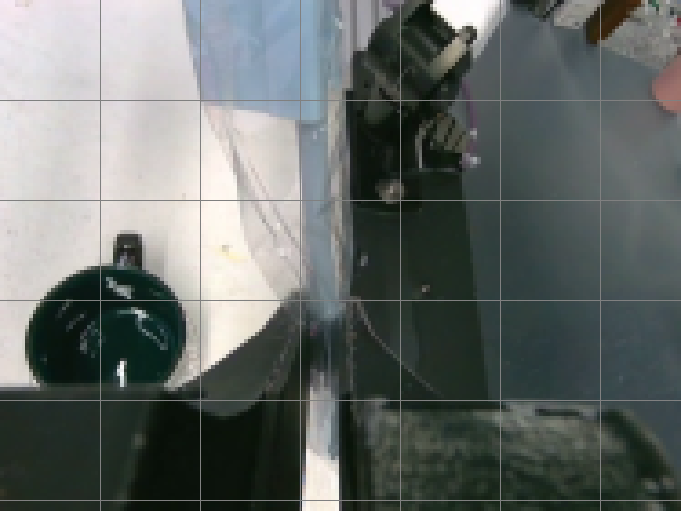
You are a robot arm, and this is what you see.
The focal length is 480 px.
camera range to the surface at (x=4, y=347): 34.5cm
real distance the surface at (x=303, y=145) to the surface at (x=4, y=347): 35.6cm
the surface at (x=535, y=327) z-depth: 47.9cm
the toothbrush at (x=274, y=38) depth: 8.1cm
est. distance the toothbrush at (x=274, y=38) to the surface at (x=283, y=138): 2.0cm
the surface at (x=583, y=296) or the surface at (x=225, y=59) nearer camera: The surface at (x=225, y=59)
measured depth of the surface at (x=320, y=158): 9.7cm
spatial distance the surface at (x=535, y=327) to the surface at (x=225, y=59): 46.2cm
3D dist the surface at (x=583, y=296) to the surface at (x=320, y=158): 49.6cm
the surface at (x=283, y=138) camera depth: 9.5cm
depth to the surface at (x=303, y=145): 9.5cm
